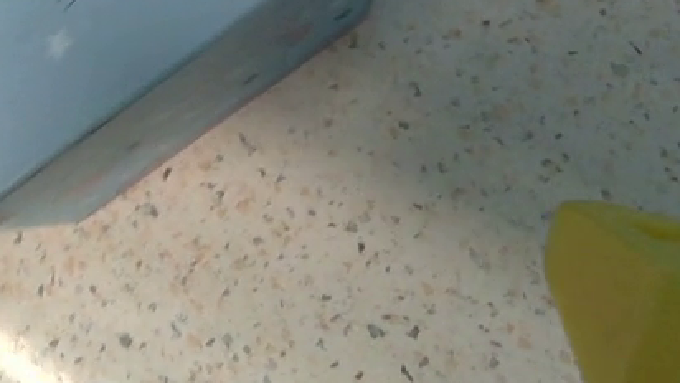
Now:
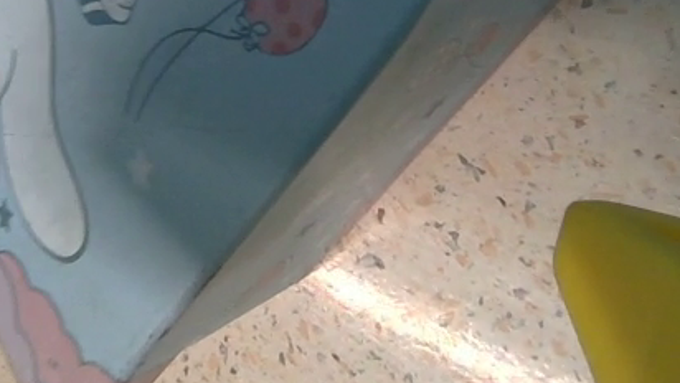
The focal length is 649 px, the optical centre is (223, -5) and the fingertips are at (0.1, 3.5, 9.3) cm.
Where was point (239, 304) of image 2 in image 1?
[54, 201]
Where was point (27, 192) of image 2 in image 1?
out of view
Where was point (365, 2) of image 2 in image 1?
out of view
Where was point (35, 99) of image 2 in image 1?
out of view
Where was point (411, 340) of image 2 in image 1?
[163, 274]
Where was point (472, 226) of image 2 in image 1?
[236, 188]
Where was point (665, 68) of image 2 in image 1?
[388, 96]
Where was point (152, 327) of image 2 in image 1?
[28, 167]
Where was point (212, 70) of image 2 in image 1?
out of view
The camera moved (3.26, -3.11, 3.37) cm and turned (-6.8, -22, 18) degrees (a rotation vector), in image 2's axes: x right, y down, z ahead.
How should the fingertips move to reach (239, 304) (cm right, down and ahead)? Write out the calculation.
Match in image 1: (54, 201)
Lens distortion: small
Corrected for the turn = (54, 201) rotated by (6.8, 22, -18) degrees = (362, 120)
Parallax in y = 120 - 304 = -184 px
Pixels from centre = 120 - (-5) = 125 px
Depth = (focal length * move down - pixels from centre * move ahead) / parallax = (649 * (-3.11) - 125 * 3.37) / (-184) = (-2018.39 - 421.25) / (-184) = -2439.64 / (-184) = 13.3 cm
Right of the camera = (x - centre x) * depth / focal length = (239 - 223) * 13.3 / 649 = 0.3 cm
Down from the camera = (y - centre y) * depth / focal length = (304 - (-5)) * 13.3 / 649 = 6.3 cm
Offset = (right, down, depth) - fingertips = (0.3, 6.3, 13.3) - (0.1, 3.5, 9.3) = (0.2, 2.8, 4.0) cm
Between the fingers? no
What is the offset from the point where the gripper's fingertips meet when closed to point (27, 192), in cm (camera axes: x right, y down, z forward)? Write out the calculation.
Match in image 1: out of view, so can't triangulate
Depth by eye: about 12.0 cm
Right of the camera = (x - centre x) * depth / focal length = (27 - 223) * 12.0 / 649 = -3.6 cm
Down from the camera = (y - centre y) * depth / focal length = (192 - (-5)) * 12.0 / 649 = 3.6 cm
Offset = (right, down, depth) - fingertips = (-3.6, 3.6, 12.0) - (0.1, 3.5, 9.3) = (-3.7, 0.1, 2.7) cm
Between the fingers? no
